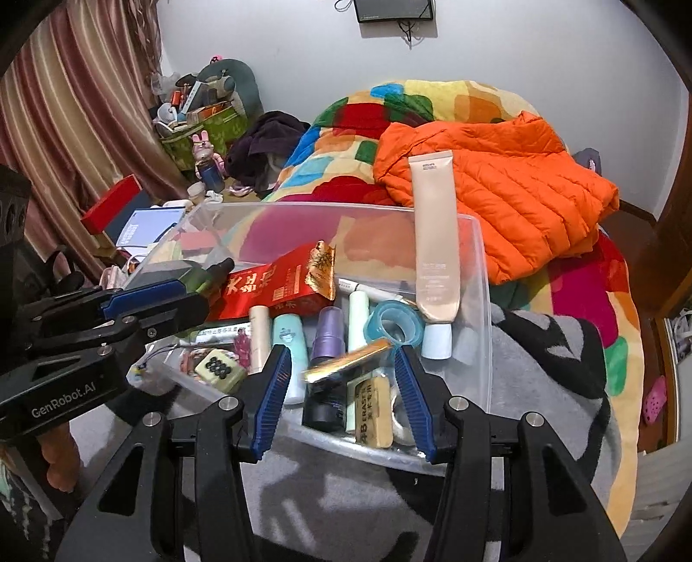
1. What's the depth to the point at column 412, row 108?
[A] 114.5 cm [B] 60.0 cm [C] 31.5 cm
[B] 60.0 cm
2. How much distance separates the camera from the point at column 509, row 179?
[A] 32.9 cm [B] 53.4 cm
[A] 32.9 cm
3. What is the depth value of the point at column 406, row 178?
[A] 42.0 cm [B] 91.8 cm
[A] 42.0 cm
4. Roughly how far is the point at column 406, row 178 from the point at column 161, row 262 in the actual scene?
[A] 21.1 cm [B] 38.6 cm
[B] 38.6 cm
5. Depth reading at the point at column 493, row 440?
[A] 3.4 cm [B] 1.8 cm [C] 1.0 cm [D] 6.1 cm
[D] 6.1 cm
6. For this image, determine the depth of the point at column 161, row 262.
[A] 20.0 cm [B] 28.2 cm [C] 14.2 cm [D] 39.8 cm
[A] 20.0 cm
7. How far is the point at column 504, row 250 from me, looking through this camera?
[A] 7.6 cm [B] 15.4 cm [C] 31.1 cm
[C] 31.1 cm
